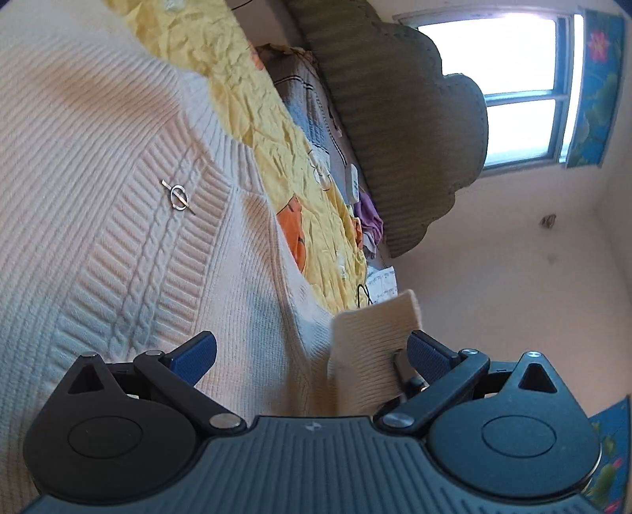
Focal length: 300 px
Tell me how far into the scene the sweater @ (119, 237) sits, measured from the camera.
About 14.1 centimeters

What's the camera's distance to the spot at (98, 418)?
About 5.0 centimeters

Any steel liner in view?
No

